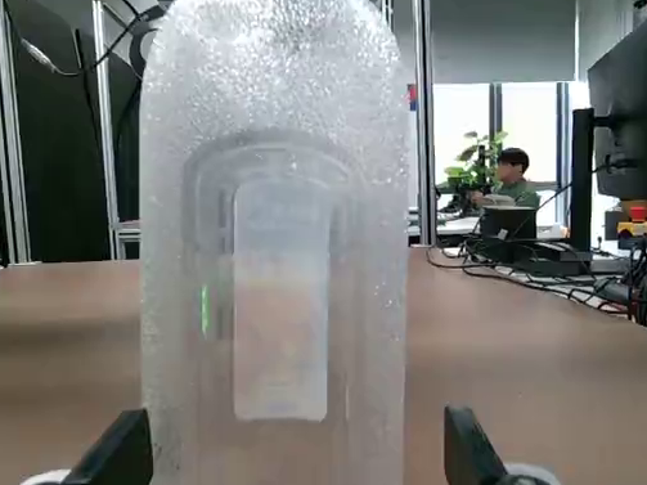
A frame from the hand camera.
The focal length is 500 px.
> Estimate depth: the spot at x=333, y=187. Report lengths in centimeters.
roughly 14.2 centimeters
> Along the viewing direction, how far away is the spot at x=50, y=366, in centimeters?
roughly 51.7 centimeters
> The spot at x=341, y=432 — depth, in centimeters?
roughly 14.9 centimeters
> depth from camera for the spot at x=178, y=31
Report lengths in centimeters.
roughly 13.7 centimeters
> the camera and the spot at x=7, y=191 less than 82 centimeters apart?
nope
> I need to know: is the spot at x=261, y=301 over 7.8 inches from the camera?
nope
